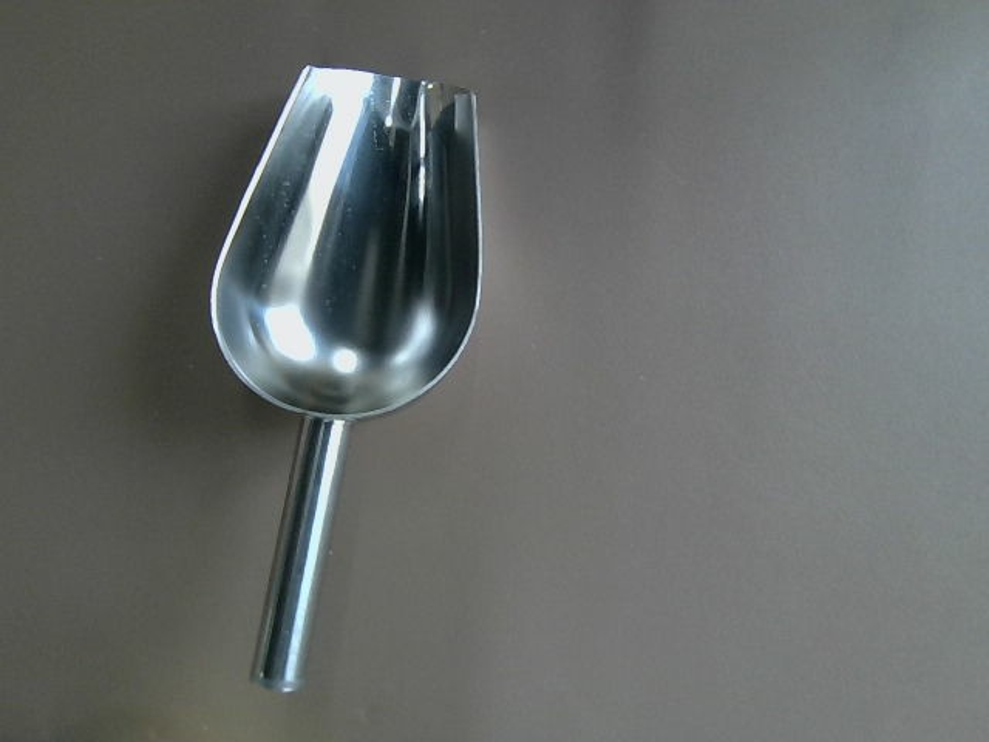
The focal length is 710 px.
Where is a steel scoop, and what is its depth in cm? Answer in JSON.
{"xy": [348, 274], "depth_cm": 27.3}
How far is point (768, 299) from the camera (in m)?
0.29
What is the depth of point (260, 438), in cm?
29.5
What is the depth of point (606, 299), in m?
0.29
